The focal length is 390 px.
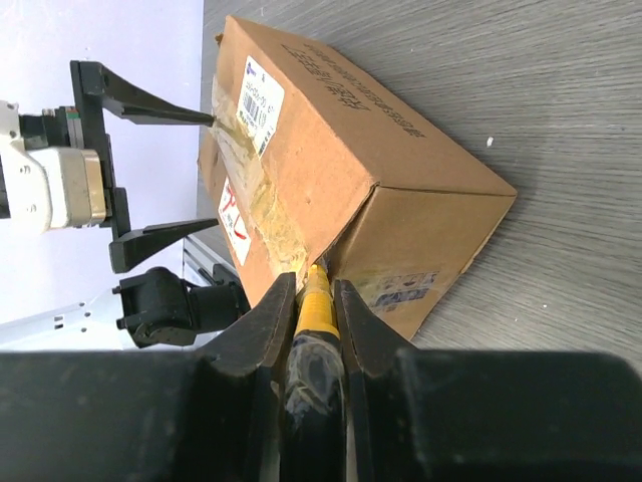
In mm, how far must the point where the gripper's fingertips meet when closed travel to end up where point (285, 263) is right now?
57

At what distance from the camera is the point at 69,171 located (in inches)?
8.16

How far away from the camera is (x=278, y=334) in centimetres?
8.8

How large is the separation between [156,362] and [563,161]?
0.214 m

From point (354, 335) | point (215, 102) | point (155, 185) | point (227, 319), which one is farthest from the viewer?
point (155, 185)

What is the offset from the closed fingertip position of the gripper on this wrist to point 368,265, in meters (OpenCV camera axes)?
(0.023, -0.007, 0.026)

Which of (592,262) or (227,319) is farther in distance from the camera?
(227,319)

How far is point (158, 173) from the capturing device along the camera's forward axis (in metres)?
0.742

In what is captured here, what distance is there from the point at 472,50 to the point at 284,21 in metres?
0.264

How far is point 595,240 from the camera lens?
0.183 m

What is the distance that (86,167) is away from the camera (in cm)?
22.0

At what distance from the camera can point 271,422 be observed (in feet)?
0.212

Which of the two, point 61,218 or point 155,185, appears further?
point 155,185

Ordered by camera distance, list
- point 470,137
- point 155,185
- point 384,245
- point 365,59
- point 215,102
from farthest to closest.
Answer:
point 155,185, point 215,102, point 365,59, point 470,137, point 384,245

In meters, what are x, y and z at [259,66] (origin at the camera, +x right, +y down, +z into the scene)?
(-0.040, -0.109, 0.245)

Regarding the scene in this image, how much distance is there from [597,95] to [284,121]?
0.497 ft

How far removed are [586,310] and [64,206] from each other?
10.58 inches

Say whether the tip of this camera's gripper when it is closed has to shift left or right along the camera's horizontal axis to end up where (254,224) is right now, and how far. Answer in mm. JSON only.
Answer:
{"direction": "left", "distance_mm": 41}

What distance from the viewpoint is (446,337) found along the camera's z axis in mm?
257

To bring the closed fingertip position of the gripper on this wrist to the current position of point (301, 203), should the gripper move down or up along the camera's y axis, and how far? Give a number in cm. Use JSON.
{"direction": "up", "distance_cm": 3.6}

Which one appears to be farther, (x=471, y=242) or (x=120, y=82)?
(x=120, y=82)

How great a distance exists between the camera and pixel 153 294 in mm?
459

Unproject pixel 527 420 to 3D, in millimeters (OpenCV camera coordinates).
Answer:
(16, 14, 31)

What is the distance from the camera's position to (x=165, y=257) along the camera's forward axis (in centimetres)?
80.1

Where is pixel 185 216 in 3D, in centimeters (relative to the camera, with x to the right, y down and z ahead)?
(-27.7, -4.9, 79.1)

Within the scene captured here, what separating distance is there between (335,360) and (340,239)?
0.282 ft

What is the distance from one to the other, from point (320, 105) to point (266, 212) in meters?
0.073
